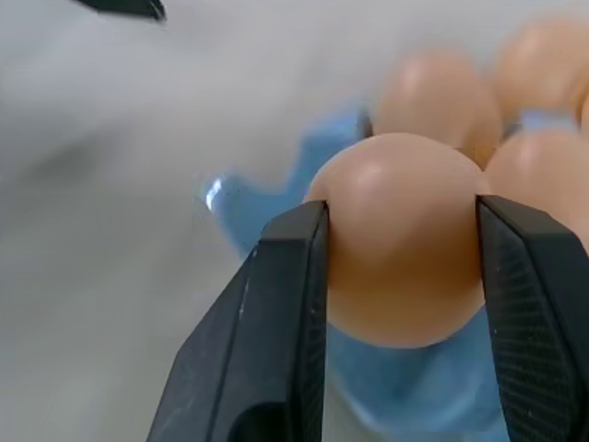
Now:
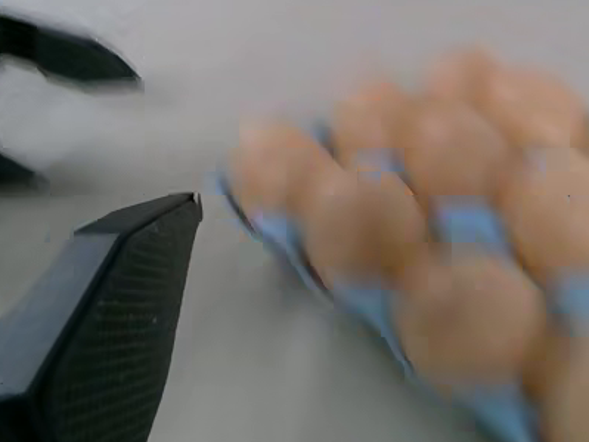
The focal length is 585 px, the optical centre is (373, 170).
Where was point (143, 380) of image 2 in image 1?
on the gripper
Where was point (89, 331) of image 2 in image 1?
on the gripper
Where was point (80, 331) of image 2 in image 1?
on the gripper
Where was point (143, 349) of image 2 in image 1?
on the gripper
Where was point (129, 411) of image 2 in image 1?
on the gripper
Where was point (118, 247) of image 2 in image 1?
on the gripper
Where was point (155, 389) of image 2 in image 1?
on the gripper
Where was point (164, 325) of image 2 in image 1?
on the gripper
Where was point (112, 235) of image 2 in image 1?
on the gripper
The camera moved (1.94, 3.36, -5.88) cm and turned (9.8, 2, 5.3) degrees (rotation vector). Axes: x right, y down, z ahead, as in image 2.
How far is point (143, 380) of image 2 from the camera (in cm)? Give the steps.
In image 1: it moves with the camera, so can't triangulate
Depth by eye ≈ 7.6 cm
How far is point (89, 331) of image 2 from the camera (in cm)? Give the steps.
In image 1: it moves with the camera, so can't triangulate
Depth by eye ≈ 6.2 cm
